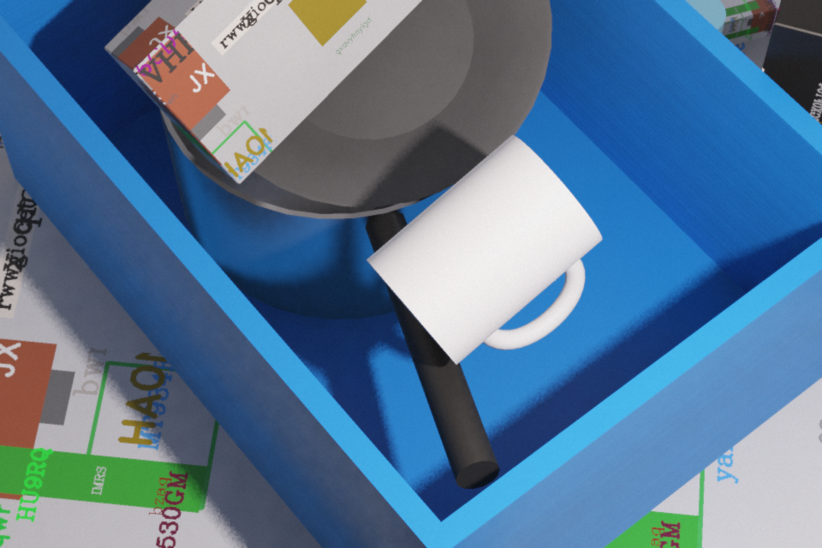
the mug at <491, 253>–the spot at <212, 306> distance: 14.2 centimeters.
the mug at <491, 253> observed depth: 90.9 centimeters.
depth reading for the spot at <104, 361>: 111.4 centimeters.
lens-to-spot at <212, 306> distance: 95.0 centimeters.
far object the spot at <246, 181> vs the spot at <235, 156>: The spot at <246, 181>.
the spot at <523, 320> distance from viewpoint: 112.4 centimeters.
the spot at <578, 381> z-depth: 110.5 centimeters.
